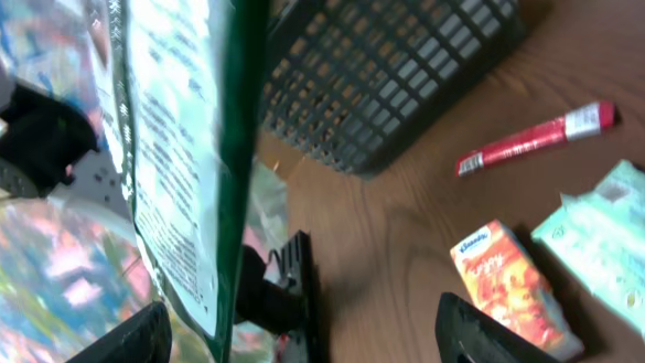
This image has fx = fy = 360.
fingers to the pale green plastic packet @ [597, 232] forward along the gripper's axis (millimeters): 148
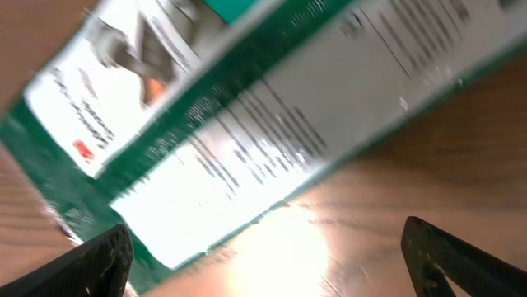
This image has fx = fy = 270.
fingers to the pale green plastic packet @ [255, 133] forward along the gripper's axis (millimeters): 42
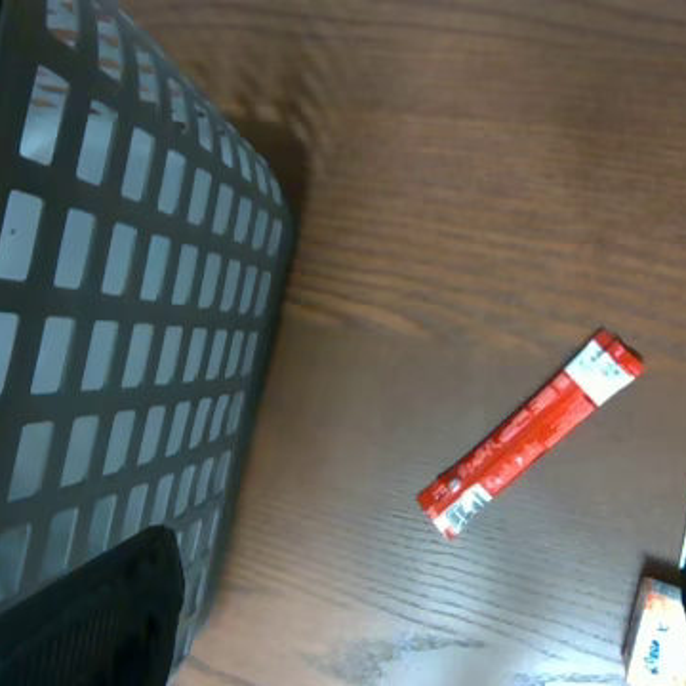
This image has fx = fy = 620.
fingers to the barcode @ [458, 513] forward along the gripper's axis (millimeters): 227
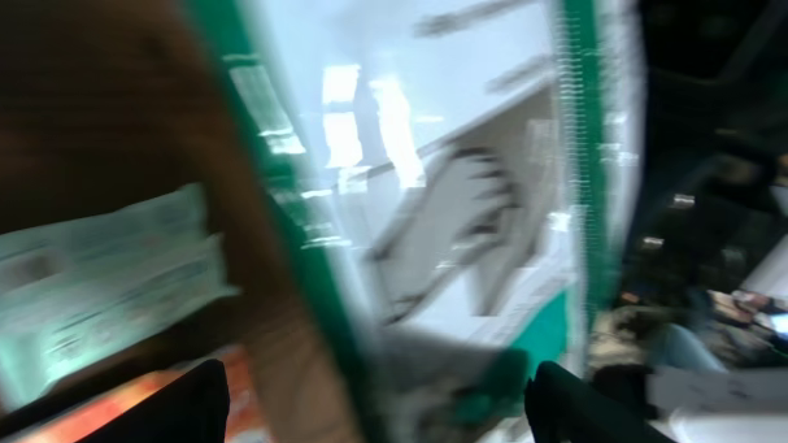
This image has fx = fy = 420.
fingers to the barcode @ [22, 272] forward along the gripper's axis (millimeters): 110
